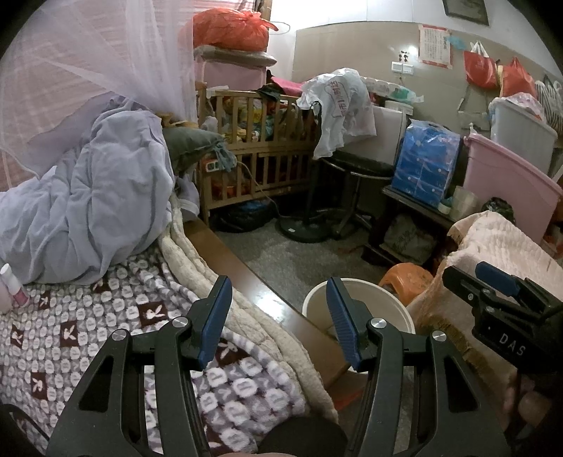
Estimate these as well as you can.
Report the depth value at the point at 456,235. 68.2 cm.
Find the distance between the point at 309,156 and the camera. 138.9 cm.
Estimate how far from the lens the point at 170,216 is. 38.9 cm.
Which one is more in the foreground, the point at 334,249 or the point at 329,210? The point at 334,249.
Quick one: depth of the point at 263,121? 105.2 cm.
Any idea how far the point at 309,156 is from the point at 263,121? 45.2 cm.
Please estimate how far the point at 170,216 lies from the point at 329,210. 123.5 cm.
